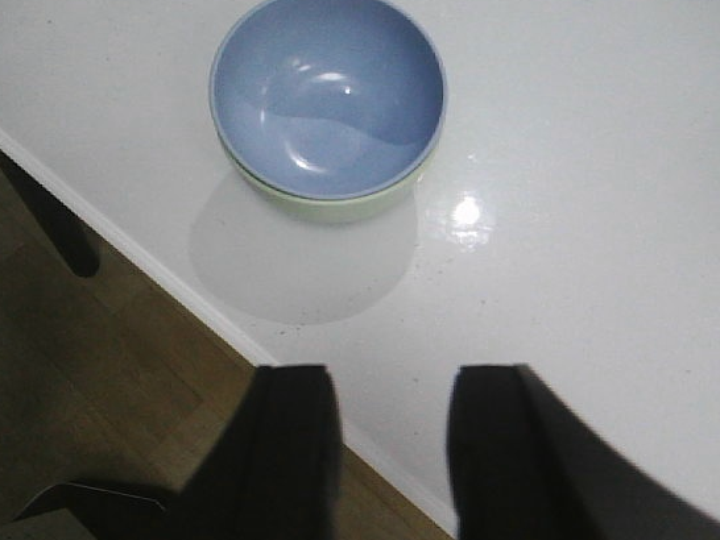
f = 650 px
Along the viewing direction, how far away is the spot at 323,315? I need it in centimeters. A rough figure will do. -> 38 centimeters
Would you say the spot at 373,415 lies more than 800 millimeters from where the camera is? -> nope
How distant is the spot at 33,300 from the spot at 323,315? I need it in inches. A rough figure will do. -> 40 inches
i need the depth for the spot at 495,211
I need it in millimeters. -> 417 millimeters
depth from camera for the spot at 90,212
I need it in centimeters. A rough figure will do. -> 41 centimeters
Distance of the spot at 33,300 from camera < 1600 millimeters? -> yep
